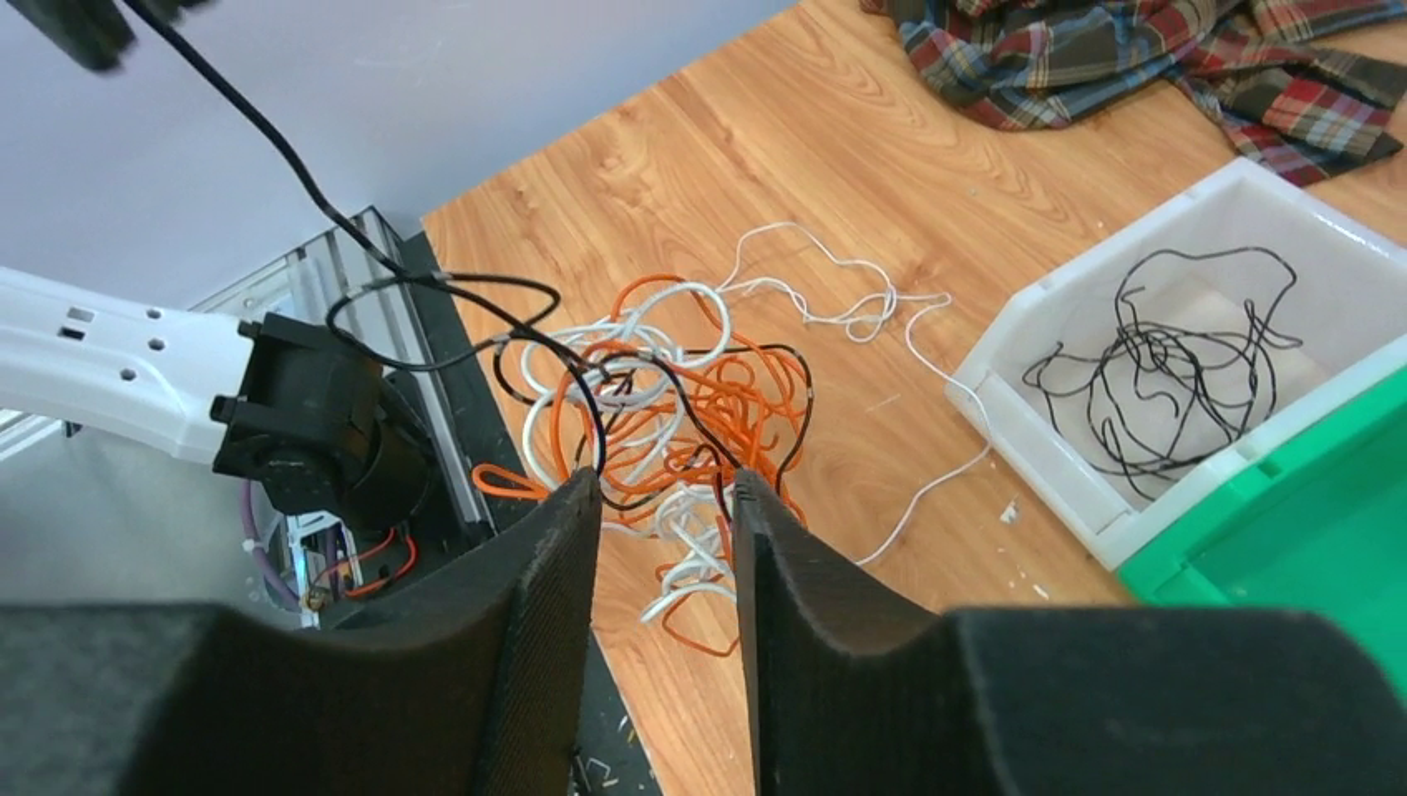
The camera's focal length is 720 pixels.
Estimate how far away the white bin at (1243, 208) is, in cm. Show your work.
Actual size: about 12.3 cm
Edges: (1118, 232), (1271, 449)
Size in pixels = sqrt((1271 - 1118)^2 + (449 - 232)^2) = 266 px
Distance from the camera = focal length * actual size / size in pixels = 720 * 12.3 / 266 = 33.3 cm
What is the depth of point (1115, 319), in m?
0.392
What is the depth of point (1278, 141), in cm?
44.0
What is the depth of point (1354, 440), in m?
0.284
